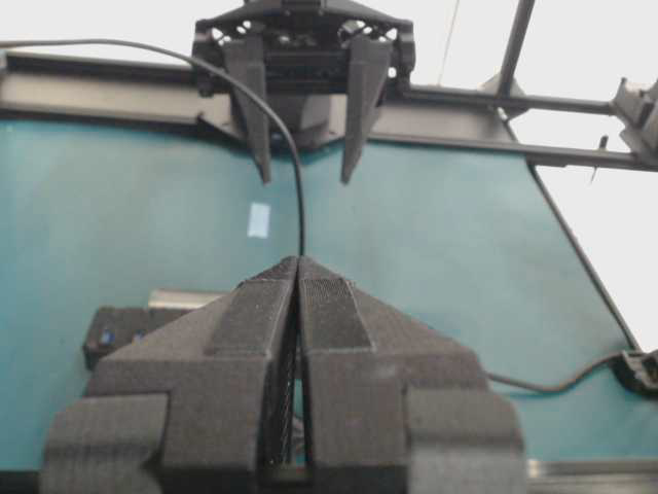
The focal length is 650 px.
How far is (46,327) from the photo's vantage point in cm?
50.7

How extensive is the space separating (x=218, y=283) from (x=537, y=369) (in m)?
0.274

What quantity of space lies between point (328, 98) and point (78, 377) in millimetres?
473

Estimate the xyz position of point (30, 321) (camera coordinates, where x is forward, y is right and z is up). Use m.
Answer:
(0.510, -0.224, -0.062)

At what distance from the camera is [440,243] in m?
0.655

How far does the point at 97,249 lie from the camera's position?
59.2cm

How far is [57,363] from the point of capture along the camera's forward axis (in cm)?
47.8

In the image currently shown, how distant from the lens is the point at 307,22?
0.375m

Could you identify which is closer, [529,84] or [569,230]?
[569,230]

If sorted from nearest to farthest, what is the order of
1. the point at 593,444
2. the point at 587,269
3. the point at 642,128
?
the point at 593,444 < the point at 587,269 < the point at 642,128

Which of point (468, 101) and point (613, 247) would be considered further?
point (468, 101)

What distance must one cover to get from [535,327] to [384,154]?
1.025 ft

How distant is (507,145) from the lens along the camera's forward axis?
32.98 inches

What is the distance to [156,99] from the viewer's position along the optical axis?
86.6cm

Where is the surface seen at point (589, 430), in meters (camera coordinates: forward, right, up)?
(0.476, 0.199, -0.137)

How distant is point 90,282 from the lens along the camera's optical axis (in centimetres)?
55.5

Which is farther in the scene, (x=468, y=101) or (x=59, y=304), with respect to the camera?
(x=468, y=101)

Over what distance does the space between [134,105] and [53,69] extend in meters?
0.162

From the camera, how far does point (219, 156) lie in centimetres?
75.4

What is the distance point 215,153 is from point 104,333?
0.362 metres

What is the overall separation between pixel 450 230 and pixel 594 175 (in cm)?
25.9

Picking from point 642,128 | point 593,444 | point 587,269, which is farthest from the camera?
point 642,128

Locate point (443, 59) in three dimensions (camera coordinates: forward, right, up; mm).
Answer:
(1396, 271, 392)
